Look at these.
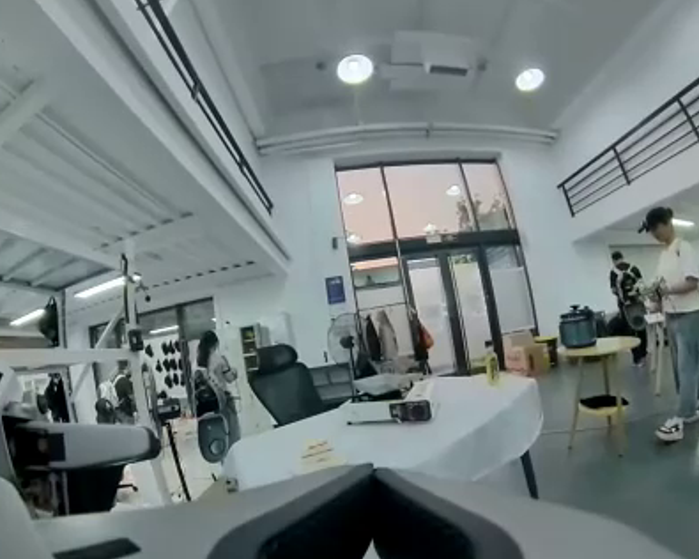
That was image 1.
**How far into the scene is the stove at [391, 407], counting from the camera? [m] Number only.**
0.82

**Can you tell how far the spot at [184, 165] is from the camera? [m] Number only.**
1.73

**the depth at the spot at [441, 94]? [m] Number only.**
4.67

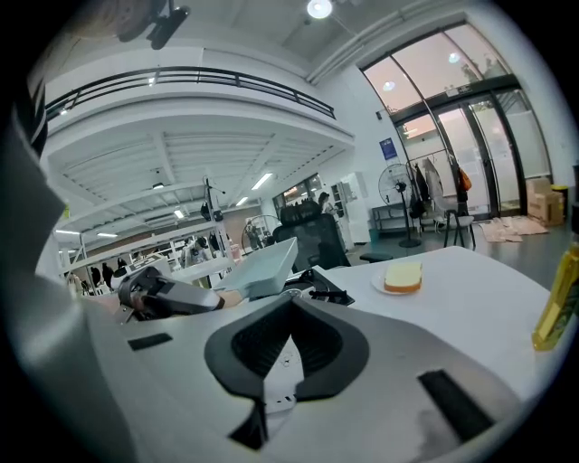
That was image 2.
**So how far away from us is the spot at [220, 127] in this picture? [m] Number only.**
1.45

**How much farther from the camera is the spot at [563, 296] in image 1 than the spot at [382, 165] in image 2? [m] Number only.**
1.77

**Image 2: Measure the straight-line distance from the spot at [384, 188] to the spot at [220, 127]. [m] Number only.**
3.40

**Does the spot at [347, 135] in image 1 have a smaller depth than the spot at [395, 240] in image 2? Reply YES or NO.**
NO

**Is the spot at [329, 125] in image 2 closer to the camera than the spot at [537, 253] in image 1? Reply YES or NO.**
YES

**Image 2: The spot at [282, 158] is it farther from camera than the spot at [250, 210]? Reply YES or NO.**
NO

